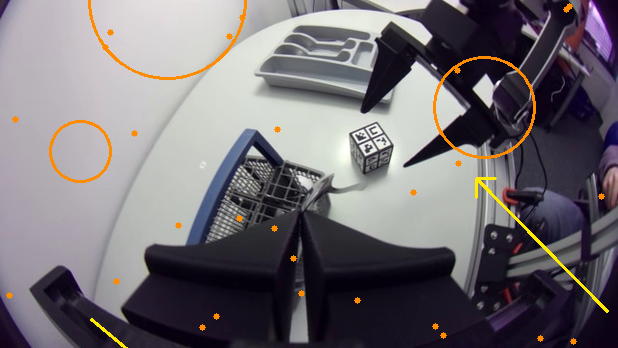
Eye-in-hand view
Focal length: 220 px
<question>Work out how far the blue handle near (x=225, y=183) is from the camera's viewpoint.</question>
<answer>205 mm</answer>
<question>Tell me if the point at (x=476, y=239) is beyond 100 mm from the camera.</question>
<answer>Yes</answer>
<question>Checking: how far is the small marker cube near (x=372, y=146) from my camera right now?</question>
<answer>362 mm</answer>
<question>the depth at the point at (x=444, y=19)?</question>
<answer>100 mm</answer>
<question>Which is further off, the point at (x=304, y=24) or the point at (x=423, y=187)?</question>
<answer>The point at (x=304, y=24)</answer>
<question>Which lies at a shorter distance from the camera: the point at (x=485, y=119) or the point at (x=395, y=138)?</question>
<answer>The point at (x=485, y=119)</answer>
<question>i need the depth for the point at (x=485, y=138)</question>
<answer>135 mm</answer>
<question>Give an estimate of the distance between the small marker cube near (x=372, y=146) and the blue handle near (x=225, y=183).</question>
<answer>256 mm</answer>
